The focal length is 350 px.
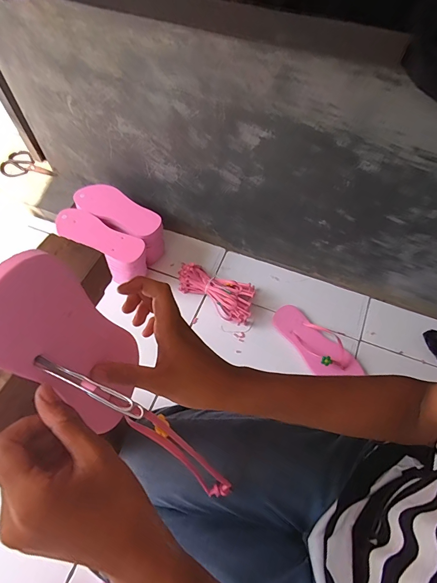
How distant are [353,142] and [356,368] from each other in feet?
1.542

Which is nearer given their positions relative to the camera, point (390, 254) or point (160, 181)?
point (390, 254)

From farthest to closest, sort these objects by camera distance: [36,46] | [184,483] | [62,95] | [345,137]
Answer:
[62,95] > [36,46] > [345,137] > [184,483]

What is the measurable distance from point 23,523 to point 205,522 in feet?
0.983

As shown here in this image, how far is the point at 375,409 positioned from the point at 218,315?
1.698 ft

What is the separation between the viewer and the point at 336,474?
17.12 inches

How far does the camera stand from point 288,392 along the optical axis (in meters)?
0.351

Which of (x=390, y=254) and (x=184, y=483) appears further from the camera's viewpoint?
(x=390, y=254)

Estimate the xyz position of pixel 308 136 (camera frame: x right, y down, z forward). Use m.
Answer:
(0.157, -0.269, 0.601)

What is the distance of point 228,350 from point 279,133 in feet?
1.599

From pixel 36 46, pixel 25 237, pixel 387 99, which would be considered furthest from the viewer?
pixel 25 237

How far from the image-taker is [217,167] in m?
0.749

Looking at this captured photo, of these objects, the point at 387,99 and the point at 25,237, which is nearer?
the point at 387,99

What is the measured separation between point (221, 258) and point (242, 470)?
2.040ft

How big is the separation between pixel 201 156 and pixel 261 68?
230mm

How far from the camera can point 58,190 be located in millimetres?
995

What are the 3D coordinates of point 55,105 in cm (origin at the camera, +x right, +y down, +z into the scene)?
(-36.6, -41.8, 78.0)

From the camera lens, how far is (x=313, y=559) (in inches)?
16.74

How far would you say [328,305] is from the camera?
0.867 m

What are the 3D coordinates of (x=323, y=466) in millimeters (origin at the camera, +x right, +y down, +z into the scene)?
(131, 219, 435)

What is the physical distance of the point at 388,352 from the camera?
808 mm

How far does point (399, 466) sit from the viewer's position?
1.433 ft

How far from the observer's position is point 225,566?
40.6 centimetres
